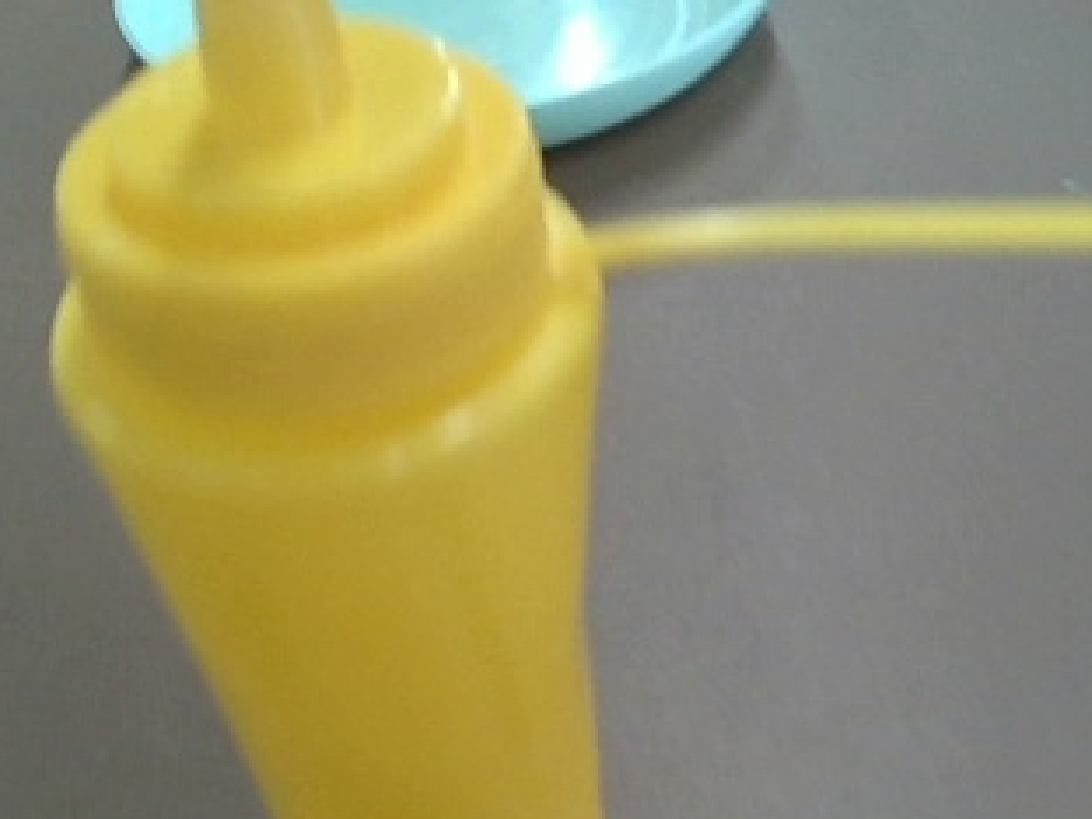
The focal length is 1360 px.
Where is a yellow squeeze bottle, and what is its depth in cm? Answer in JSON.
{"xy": [330, 309], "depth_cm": 9.1}
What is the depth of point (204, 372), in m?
0.095
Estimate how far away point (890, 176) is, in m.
0.348
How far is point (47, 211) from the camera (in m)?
0.369
